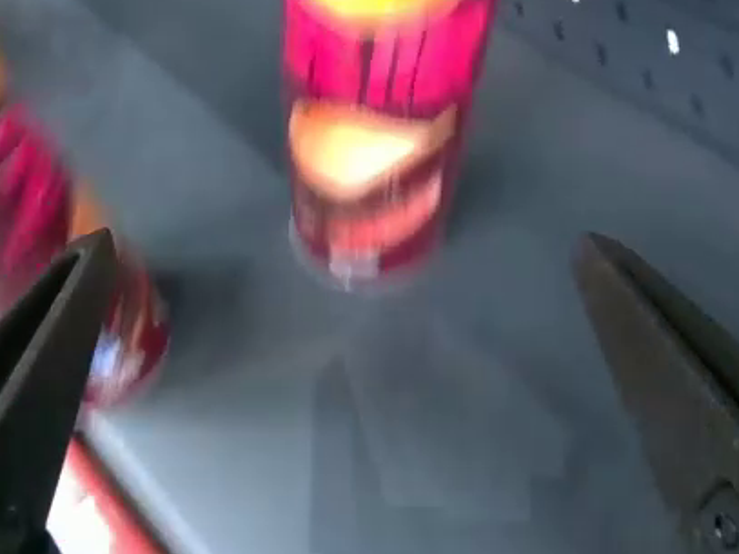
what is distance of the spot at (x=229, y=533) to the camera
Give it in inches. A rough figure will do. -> 8
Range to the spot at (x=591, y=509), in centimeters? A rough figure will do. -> 21
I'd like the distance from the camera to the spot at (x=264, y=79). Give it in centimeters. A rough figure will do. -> 31
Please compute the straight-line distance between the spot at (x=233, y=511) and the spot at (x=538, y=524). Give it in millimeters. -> 104
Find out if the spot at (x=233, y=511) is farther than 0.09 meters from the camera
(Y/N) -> Y
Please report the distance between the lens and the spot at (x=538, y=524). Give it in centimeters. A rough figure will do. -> 21
